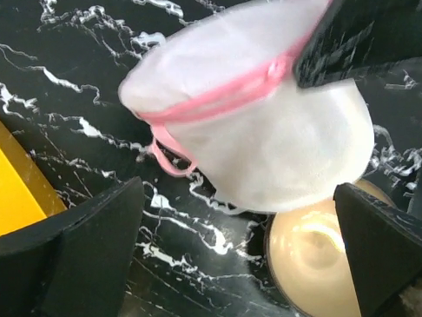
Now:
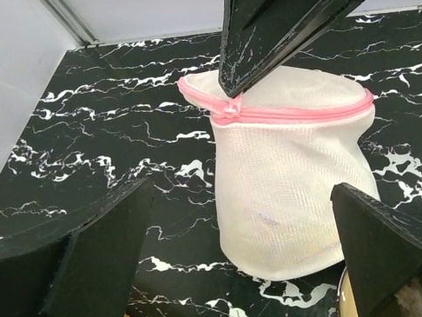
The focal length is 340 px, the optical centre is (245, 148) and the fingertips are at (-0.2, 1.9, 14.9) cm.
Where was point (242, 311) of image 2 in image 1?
[166, 200]
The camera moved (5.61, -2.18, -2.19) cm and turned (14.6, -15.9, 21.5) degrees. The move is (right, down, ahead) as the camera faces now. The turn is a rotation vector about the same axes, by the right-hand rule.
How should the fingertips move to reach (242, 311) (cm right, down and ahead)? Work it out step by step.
In image 1: (166, 200)
Lens distortion: small
With the camera's turn undone = (166, 200) rotated by (-14.6, 15.9, -21.5) degrees = (301, 301)
Parallax in x = 301 − 242 = 59 px
Pixels from centre = 301 − 245 = 56 px
Depth = (focal length × move right − pixels from centre × move ahead) ÷ parallax = (340 × 5.61 − 56 × (-2.19)) ÷ 59 = (1907.4 − (-122.64)) ÷ 59 = 2030.04 ÷ 59 = 34.4 cm
Right of the camera ≈ -0.3 cm
Down from the camera ≈ 16.7 cm
Offset = (right, down, depth) − fingertips = (-0.3, 16.7, 34.4) − (-0.2, 1.9, 14.9) = (-0.1, 14.8, 19.5) cm
Between the fingers? no
